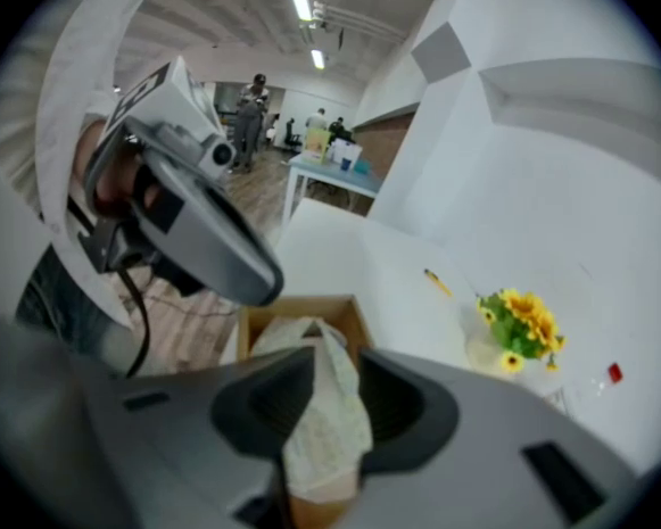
Estimate the distance from the camera to the spot at pixel (391, 175). Use millimetres. Use a full sentence. Answer: The camera is separated from the spot at pixel (391, 175) by 883 mm.
Which is farther from the spot the photo was taken from, the holder seen at (262, 319) or the spot at pixel (467, 251)? Use a full sentence. Answer: From the camera's viewpoint, the farther of the holder seen at (262, 319) and the spot at pixel (467, 251) is the spot at pixel (467, 251).
Check which of the spot at pixel (296, 113) and the spot at pixel (472, 188) is farther from the camera. Use a full sentence. Answer: Of the spot at pixel (296, 113) and the spot at pixel (472, 188), the one farther from the camera is the spot at pixel (296, 113).
dist the spot at pixel (391, 175) to the holder seen at (262, 319) (millimetres)? Use a full sentence. Answer: The distance of the spot at pixel (391, 175) from the holder seen at (262, 319) is about 1001 mm.
How much more depth does the spot at pixel (250, 189) have than the spot at pixel (215, 142) (millimetres)? Use a full sentence. Answer: Subtracting the depth of the spot at pixel (215, 142) from that of the spot at pixel (250, 189) gives 2227 mm.
Given 100 mm, is the spot at pixel (319, 303) nearer the camera than that? Answer: no
Compute the norm of the vector from the spot at pixel (467, 251) to the spot at pixel (250, 189). Use millimetres. Use a full sentence. Answer: The estimated distance from the spot at pixel (250, 189) to the spot at pixel (467, 251) is 2703 mm.
